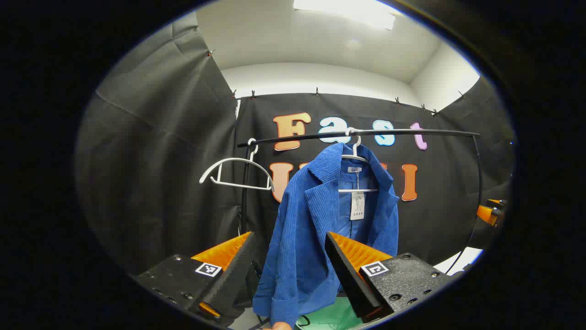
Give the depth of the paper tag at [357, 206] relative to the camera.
35.1 centimetres, roughly.
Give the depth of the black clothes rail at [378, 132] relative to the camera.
35.7 centimetres, roughly.
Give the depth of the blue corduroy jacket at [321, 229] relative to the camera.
22.7 centimetres, roughly.
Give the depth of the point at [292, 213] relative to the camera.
24.7 centimetres, roughly.
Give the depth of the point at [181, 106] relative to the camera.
43.9 centimetres, roughly.
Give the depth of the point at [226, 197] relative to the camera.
84.8 centimetres, roughly.
